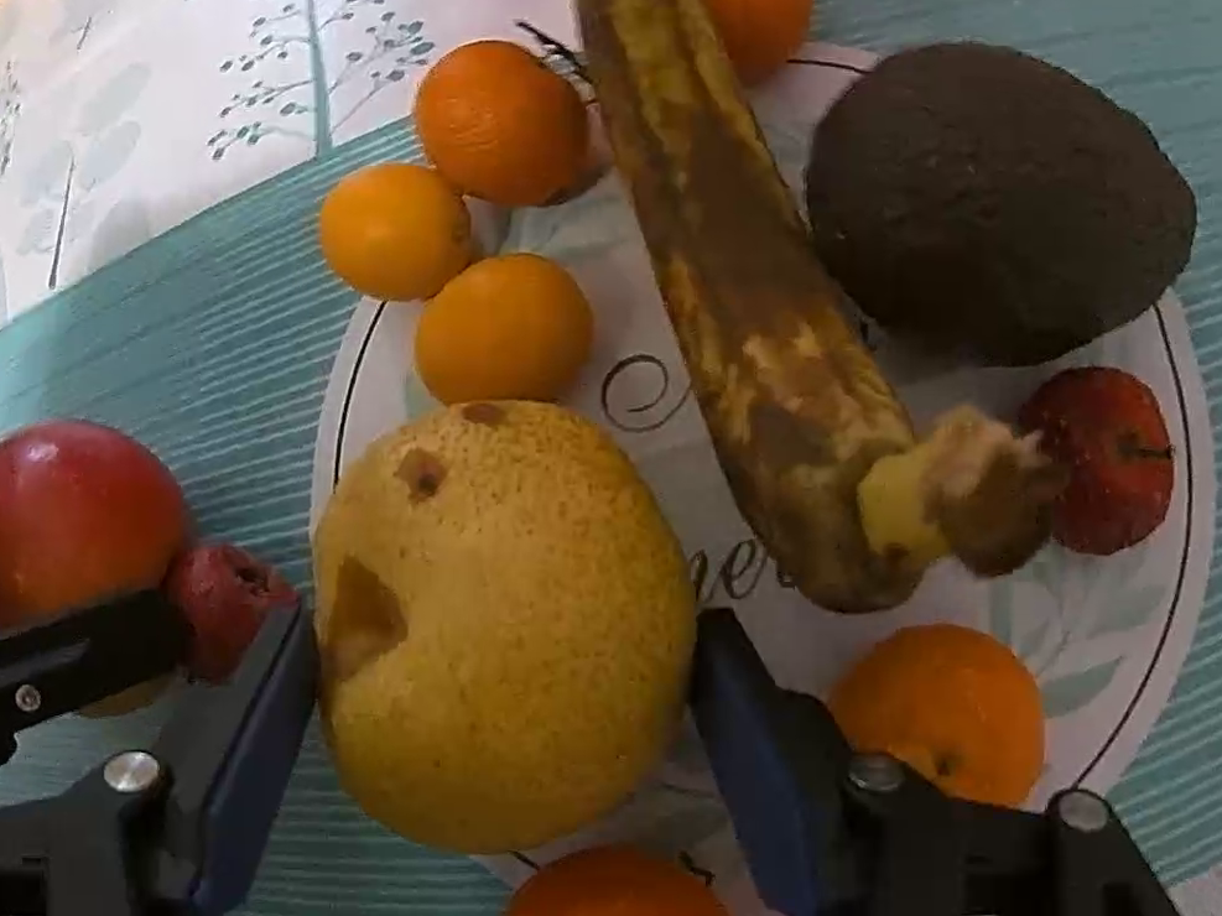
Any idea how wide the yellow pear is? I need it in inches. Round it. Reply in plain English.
A gripper closing on the yellow pear needs an opening of about 2 in.

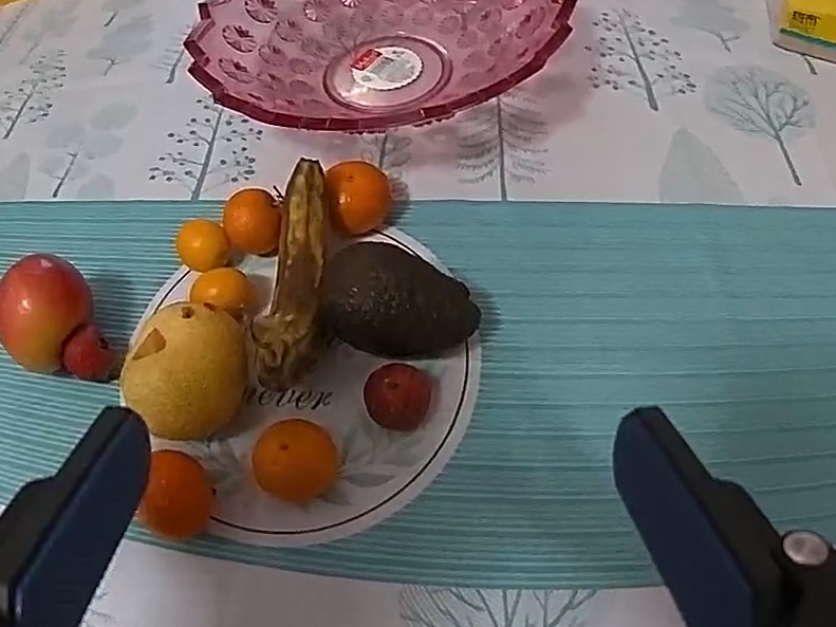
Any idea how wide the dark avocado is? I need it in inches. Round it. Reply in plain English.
A gripper closing on the dark avocado needs an opening of about 2 in.

